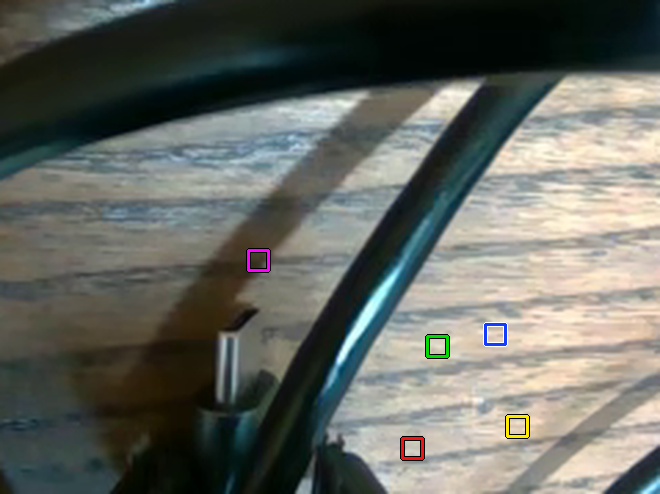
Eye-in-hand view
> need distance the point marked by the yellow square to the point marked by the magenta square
4.3 cm
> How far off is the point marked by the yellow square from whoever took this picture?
11.2 cm
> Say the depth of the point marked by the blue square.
10.5 cm
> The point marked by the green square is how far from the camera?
10.2 cm
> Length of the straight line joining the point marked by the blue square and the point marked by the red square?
1.7 cm
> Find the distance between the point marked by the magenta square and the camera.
8.9 cm
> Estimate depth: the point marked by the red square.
10.8 cm
